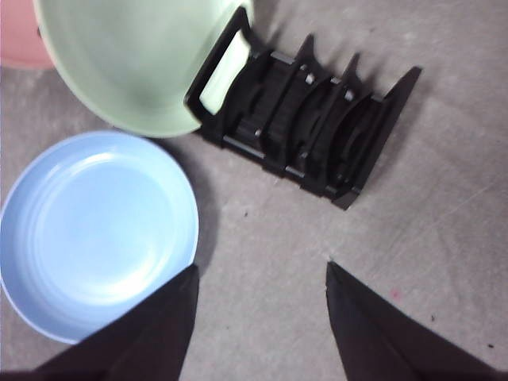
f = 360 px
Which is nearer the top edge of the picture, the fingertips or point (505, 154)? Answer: Point (505, 154)
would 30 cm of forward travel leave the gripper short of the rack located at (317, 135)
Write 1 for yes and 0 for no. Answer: 0
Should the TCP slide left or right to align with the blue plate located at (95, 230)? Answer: Left
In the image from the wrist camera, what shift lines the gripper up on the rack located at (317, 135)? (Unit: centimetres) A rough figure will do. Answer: Right 5 cm, up 1 cm
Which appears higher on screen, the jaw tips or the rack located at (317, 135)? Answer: The rack located at (317, 135)
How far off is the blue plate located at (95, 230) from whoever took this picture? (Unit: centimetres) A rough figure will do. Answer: 36 cm
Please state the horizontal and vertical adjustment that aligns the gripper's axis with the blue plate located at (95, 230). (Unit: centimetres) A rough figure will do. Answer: Left 17 cm, down 10 cm
